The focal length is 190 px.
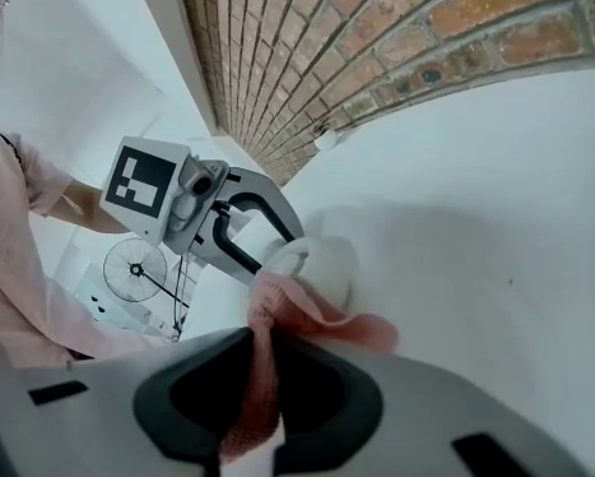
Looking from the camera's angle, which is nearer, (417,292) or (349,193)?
(417,292)

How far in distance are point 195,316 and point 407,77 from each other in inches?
22.57

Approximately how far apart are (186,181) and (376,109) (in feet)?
1.390

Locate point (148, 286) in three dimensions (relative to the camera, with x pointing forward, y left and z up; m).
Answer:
(1.974, 1.881, -0.641)

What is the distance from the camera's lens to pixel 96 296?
7.112 ft

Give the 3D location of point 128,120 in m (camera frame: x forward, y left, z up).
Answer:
(1.499, 1.950, 1.418)

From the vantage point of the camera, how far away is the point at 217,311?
277 mm

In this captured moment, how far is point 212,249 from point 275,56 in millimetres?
569

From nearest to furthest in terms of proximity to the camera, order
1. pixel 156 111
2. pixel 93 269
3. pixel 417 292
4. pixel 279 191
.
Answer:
pixel 417 292 < pixel 279 191 < pixel 156 111 < pixel 93 269

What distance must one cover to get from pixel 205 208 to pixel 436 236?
0.190 meters

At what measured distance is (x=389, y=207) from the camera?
179 mm

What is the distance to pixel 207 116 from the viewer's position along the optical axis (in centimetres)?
131.3

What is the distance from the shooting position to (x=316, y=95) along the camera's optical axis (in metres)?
0.461

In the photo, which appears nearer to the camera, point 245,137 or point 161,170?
point 161,170

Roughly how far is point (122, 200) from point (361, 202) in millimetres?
242

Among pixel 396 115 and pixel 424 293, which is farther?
pixel 396 115

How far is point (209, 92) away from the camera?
1.056m

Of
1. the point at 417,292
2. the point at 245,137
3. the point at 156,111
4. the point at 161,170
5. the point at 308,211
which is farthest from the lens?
the point at 156,111

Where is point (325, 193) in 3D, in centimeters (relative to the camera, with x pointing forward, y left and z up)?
(31.6, -4.7, 7.5)

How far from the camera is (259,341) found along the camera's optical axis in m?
0.098

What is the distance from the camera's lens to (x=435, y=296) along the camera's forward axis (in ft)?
0.315

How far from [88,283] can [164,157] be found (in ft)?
13.003

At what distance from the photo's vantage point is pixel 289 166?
121.0 cm
